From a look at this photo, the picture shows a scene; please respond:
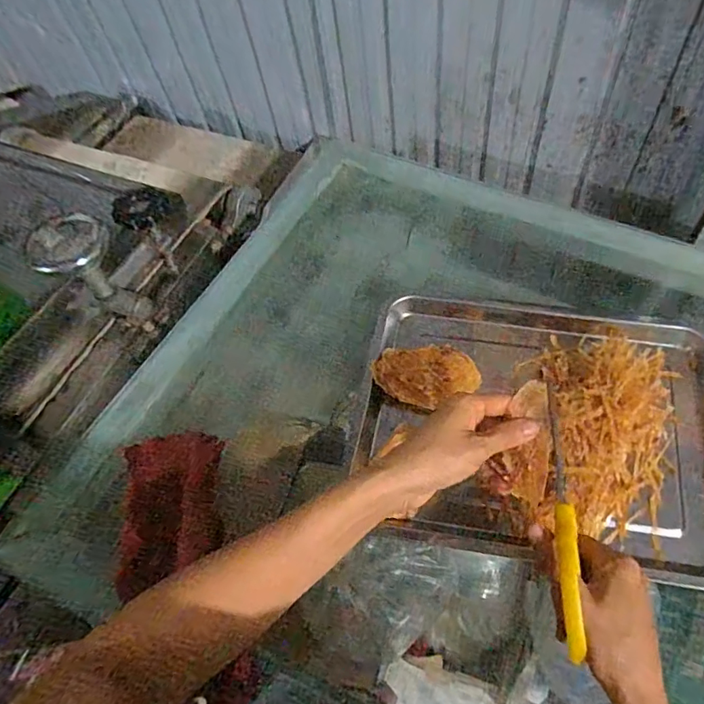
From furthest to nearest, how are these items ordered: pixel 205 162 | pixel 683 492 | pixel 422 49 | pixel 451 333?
pixel 205 162, pixel 422 49, pixel 451 333, pixel 683 492

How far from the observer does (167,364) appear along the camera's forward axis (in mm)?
628

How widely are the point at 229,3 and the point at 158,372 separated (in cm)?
68.8

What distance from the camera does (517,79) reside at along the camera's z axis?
75.7 cm

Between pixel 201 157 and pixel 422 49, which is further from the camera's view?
pixel 201 157

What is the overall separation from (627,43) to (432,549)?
85.5cm

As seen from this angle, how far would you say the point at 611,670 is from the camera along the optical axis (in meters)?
0.31

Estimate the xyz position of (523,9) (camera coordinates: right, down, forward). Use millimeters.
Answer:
(239, -466, 681)

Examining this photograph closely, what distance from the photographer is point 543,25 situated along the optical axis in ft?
2.24

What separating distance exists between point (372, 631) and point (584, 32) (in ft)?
3.27

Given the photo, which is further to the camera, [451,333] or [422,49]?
[422,49]

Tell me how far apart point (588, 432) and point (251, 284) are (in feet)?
1.47

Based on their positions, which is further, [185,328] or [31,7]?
[31,7]

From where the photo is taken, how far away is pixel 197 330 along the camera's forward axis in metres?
0.65

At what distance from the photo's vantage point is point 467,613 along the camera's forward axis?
3.411ft

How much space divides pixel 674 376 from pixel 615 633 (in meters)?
0.32

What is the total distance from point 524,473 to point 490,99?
0.66 m

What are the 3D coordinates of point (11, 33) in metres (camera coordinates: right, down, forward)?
(-0.698, -0.661, 1.179)

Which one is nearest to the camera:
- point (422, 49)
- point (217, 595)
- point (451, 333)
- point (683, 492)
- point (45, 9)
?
point (217, 595)

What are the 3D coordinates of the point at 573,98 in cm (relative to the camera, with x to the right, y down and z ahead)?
(33.5, -37.9, 73.4)

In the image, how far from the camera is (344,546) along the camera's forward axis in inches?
14.27

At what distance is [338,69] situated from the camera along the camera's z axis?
2.930 ft

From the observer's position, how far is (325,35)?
33.69 inches
